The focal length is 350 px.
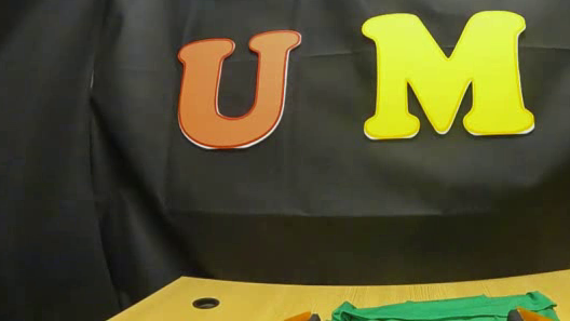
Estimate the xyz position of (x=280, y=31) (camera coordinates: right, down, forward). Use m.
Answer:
(-0.030, -0.325, 0.746)

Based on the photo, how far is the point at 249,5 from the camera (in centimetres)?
77.1

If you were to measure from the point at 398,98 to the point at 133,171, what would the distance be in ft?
2.168

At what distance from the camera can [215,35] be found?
0.794 metres

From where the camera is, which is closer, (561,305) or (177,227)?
(561,305)

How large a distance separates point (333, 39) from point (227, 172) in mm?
397

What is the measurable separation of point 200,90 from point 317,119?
305 mm

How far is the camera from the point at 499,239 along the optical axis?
1.923 ft

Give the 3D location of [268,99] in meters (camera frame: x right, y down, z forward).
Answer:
(-0.041, -0.146, 0.745)

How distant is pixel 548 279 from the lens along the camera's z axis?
0.494 m

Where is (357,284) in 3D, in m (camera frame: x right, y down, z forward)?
(0.138, 0.299, 0.681)

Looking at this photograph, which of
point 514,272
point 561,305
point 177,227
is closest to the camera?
point 561,305

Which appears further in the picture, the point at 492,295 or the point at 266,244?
the point at 266,244

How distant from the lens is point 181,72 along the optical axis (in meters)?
0.835

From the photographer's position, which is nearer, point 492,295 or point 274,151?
point 492,295

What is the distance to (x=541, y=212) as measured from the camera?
557 mm

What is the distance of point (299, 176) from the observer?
2.351 ft

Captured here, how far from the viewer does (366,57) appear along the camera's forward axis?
680mm

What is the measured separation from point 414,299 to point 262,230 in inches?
13.95

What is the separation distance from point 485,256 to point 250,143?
22.32 inches

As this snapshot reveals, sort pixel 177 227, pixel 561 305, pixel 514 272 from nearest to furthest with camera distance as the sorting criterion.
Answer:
pixel 561 305 → pixel 514 272 → pixel 177 227

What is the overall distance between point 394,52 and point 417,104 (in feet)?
0.440

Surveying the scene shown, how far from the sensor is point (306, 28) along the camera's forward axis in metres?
0.727
